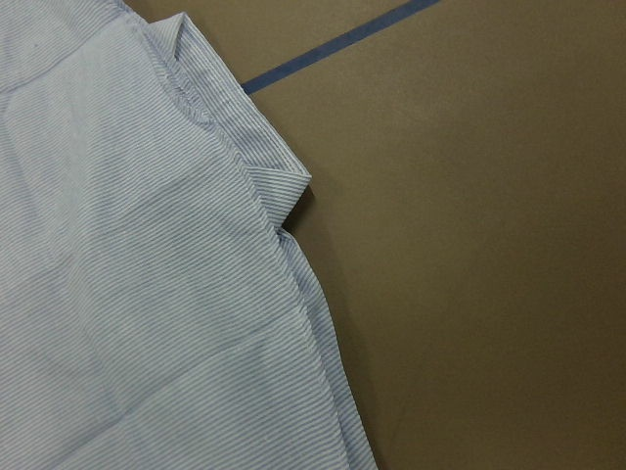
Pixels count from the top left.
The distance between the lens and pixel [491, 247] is 25.2 cm.
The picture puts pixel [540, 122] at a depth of 26.3 cm.
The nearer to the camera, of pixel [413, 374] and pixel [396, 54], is pixel [413, 374].
